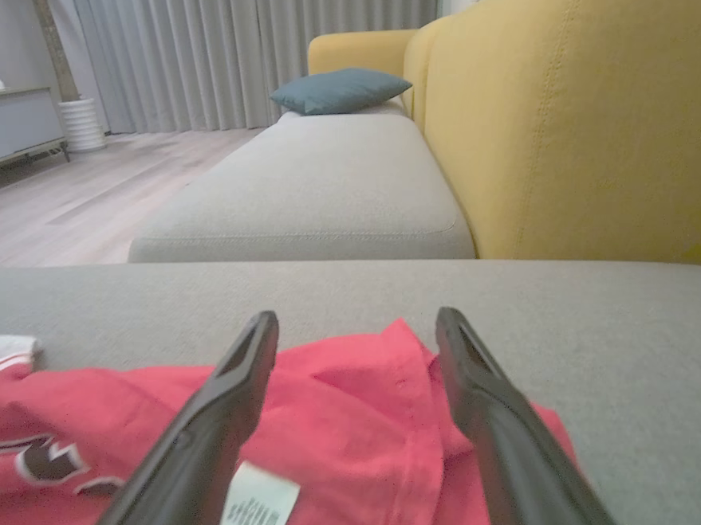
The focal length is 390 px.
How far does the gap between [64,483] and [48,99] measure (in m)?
3.296

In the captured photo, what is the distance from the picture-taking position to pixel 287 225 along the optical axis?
60.4cm

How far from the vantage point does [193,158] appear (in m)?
2.675

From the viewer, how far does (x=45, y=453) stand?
169mm

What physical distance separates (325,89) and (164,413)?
162.9cm

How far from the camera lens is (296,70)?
3.500 m

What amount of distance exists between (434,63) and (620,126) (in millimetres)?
990

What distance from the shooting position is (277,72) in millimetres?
3513

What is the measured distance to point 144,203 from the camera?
1.860 meters

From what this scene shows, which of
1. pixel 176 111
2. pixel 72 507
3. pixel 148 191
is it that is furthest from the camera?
pixel 176 111

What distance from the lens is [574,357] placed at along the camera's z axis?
260 millimetres

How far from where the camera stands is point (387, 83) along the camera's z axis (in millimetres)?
1663

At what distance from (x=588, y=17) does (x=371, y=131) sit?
791 mm

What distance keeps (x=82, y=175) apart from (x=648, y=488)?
2.950 meters

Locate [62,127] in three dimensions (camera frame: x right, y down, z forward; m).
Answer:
(-1.997, -0.941, 2.745)

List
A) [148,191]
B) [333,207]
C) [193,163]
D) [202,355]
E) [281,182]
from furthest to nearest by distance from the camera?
[193,163] → [148,191] → [281,182] → [333,207] → [202,355]

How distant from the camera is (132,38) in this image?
3435 mm

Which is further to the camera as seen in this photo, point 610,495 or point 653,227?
point 653,227

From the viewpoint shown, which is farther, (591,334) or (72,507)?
(591,334)

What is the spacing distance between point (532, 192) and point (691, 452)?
361 millimetres

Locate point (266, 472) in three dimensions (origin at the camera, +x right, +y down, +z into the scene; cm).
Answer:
(-3.3, 8.2, 14.7)

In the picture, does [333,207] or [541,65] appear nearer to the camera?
[541,65]

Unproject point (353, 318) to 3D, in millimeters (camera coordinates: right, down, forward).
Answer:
(2, 44, 307)
